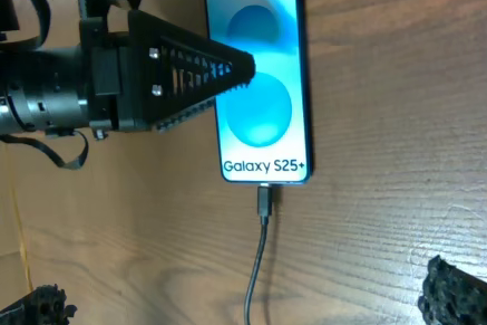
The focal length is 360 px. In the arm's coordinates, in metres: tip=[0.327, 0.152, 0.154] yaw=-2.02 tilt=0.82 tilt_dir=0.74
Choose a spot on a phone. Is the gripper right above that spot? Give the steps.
Phone: at (255, 1)
Going straight down, the gripper lands at: (429, 205)
Gap right in the image ≈ -0.121 m
Gap up in the image ≈ 0.134 m
Image right, in the arm's axes = (cos(yaw), sin(yaw)) = (cos(-2.02), sin(-2.02)) = (-0.434, -0.901)
Image up, in the arm's axes = (-sin(yaw), cos(yaw)) = (0.901, -0.434)
Move = gap right × image right + gap up × image up = -0.121 × (-0.434, -0.901) + 0.134 × (0.901, -0.434) = (0.173, 0.051) m
Target = tip + move = (0.327, 0.152) + (0.173, 0.051) = (0.500, 0.203) m
Length of the move = √(0.173² + 0.051²) = 0.180 m
Lined up (within 0.02 m)? 0.180 ≥ 0.02, so no
